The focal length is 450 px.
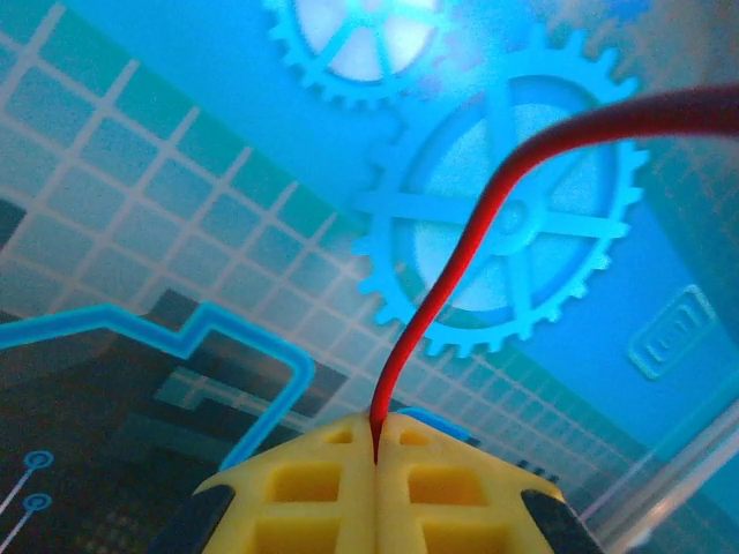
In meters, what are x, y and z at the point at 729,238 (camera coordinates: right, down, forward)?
(0.407, -0.043, 0.503)

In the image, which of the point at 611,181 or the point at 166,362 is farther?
the point at 611,181

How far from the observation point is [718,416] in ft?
2.277

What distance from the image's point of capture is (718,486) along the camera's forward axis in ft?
2.222

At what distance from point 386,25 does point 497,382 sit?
0.358 metres

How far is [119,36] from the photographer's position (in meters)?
0.232

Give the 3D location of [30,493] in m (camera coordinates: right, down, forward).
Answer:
(-0.255, 0.163, 0.335)

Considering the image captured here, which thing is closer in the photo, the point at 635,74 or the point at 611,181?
the point at 635,74

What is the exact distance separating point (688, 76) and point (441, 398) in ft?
1.196

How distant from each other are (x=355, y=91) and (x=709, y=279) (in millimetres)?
493

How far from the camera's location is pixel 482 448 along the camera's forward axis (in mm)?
524

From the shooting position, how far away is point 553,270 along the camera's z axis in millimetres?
431

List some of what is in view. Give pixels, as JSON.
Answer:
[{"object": "red cable", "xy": [462, 248]}]

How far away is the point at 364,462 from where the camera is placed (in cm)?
7.1

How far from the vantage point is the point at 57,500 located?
1.136 feet

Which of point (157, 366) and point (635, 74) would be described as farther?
point (635, 74)

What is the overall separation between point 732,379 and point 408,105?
67.8cm

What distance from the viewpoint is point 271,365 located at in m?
0.363
